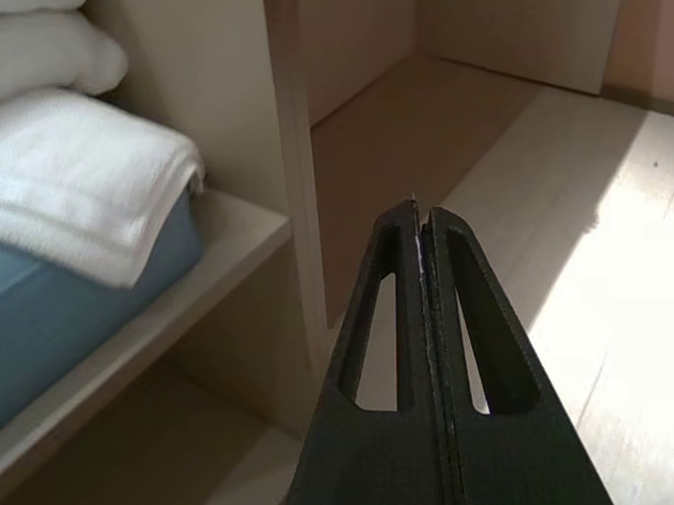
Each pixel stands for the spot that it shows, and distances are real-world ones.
The straight-line distance between the spot at pixel <338, 208> and the spot at pixel <18, 298> is 86.0 cm.
The straight-line distance between the spot at pixel <166, 177> and the spot at pixel <586, 354> is 72.8 cm.
The straight-line distance between the spot at pixel <255, 119> and the spot at pixel <639, 186> is 98.6 cm.
The camera depth at the spot at pixel <27, 201> is 37.2 cm.
Of the spot at pixel <166, 177> and the spot at pixel <586, 354>, the lower depth value goes to the spot at pixel <166, 177>.
Relative to the camera, the spot at pixel <639, 186> sits at a depth of 120.7 cm.
